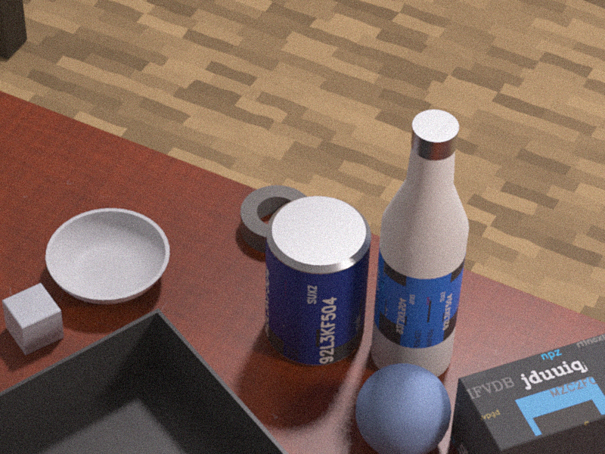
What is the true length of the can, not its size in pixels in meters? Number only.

0.13

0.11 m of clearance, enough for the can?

yes

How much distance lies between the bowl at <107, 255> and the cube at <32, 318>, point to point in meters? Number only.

0.10

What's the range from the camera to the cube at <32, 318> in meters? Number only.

1.30

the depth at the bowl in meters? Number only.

1.38

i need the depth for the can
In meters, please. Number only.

1.24

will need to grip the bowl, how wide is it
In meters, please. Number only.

0.09

